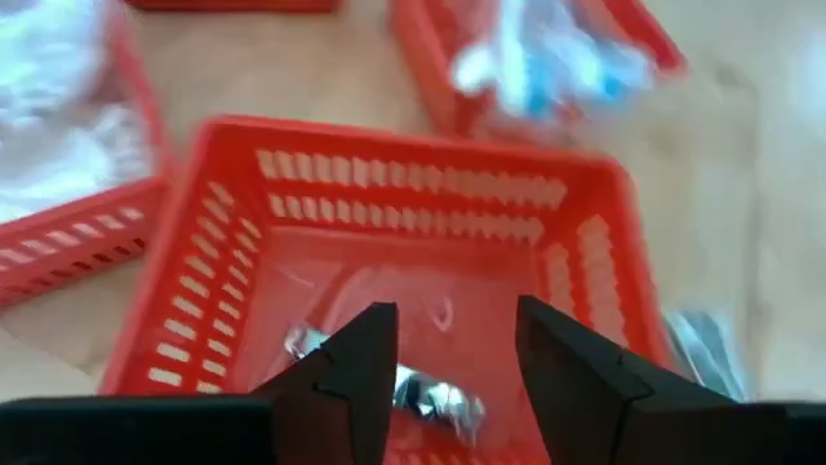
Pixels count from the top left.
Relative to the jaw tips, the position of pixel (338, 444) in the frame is lower.
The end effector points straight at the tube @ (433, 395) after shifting 4 mm to the left and 59 mm down.
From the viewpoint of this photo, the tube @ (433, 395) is 163 mm away.
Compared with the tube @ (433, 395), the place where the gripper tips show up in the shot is higher.
